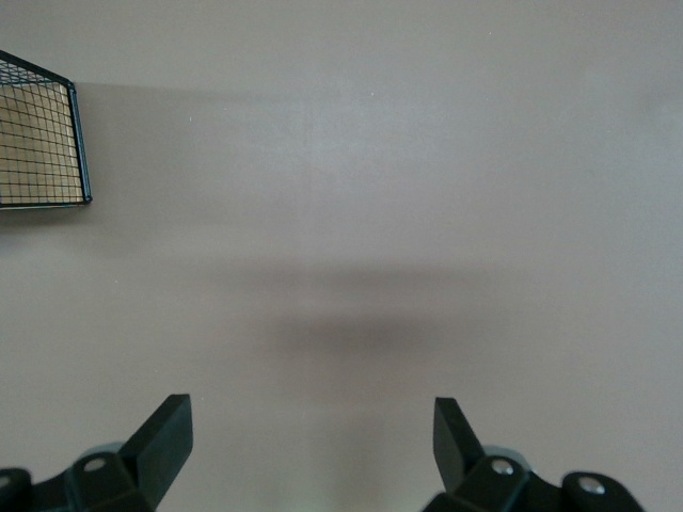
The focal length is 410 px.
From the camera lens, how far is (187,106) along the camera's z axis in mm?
526

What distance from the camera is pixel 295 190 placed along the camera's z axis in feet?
1.782

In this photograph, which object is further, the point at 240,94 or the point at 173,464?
the point at 240,94

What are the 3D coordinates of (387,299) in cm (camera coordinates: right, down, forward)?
(6.0, 5.7, 56.6)

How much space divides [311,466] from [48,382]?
40.1 cm

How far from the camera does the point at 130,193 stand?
0.546m

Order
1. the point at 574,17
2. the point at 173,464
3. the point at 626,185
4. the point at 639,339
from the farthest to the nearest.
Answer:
1. the point at 639,339
2. the point at 626,185
3. the point at 574,17
4. the point at 173,464

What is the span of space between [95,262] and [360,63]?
1.452 feet

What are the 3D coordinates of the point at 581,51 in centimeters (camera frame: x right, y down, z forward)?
(29.6, -25.7, 51.1)

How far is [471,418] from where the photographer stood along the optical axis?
0.595 meters

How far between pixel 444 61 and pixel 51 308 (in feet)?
2.054

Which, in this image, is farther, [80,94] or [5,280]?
[5,280]

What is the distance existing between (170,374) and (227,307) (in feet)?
0.439

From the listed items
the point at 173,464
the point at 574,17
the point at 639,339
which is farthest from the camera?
the point at 639,339

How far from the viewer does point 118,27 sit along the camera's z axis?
511 millimetres

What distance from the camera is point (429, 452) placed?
0.605 meters

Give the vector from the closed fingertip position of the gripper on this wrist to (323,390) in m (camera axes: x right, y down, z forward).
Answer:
(-0.018, 0.131, 0.426)

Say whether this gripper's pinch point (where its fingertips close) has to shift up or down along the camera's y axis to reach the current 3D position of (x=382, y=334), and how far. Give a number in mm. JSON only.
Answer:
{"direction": "down", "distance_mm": 47}

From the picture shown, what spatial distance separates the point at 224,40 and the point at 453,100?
29.7cm

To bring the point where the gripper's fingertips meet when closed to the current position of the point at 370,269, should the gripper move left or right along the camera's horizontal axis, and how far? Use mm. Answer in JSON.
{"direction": "right", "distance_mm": 47}

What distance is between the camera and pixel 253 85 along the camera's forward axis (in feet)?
1.712

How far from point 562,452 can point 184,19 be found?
78.9 cm

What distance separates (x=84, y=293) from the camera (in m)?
0.570

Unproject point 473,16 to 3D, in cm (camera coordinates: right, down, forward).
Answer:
(15.9, -29.8, 50.5)

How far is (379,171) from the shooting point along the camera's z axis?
0.538m

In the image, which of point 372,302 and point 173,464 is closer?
point 173,464

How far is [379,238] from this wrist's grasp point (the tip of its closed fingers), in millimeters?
402
